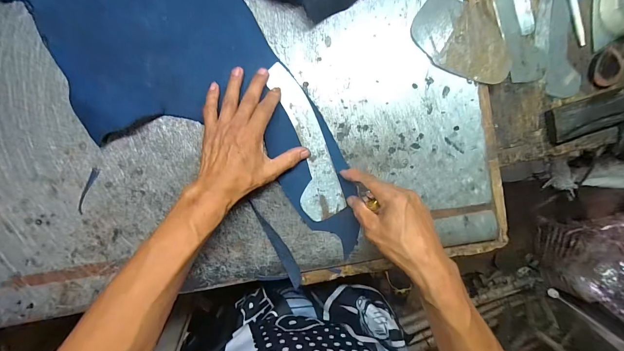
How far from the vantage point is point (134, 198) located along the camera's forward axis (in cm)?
37.1

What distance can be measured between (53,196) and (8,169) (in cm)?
6.0

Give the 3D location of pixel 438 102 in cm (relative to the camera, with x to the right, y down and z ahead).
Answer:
(17.6, -10.2, 39.3)

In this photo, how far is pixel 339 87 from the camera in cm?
38.5

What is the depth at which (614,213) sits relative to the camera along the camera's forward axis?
4.534ft

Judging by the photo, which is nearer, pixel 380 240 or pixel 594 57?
pixel 380 240

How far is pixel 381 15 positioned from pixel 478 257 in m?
1.430

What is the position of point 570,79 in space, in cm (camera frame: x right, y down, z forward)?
(39.7, -14.7, 43.4)

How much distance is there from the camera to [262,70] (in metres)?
0.364

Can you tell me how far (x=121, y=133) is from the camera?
360 mm

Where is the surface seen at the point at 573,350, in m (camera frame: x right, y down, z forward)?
(1.166, 0.781, 1.261)

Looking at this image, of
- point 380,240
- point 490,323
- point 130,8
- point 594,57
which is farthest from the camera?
point 490,323

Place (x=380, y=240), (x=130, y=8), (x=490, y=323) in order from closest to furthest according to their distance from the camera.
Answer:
(x=380, y=240) < (x=130, y=8) < (x=490, y=323)

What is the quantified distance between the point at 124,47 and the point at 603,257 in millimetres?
1749

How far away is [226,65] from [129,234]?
0.842 feet

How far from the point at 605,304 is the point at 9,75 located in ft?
6.267

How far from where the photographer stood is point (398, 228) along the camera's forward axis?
30.0 centimetres

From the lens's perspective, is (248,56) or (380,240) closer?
(380,240)

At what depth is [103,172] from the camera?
0.365 m

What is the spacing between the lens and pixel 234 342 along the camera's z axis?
33.0 centimetres

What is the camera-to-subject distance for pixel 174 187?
1.230ft

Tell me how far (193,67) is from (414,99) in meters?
0.298

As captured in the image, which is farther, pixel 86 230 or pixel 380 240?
pixel 86 230
